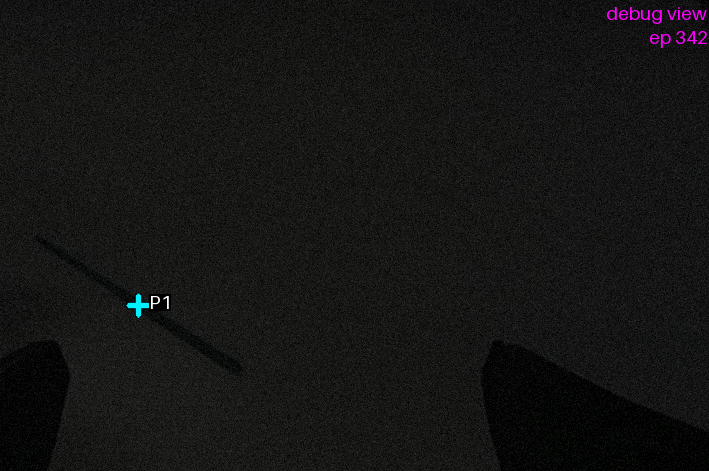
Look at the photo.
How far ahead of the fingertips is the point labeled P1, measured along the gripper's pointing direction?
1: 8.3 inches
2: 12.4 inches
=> 1: 8.3 inches
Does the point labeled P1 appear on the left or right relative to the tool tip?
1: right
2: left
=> 2: left
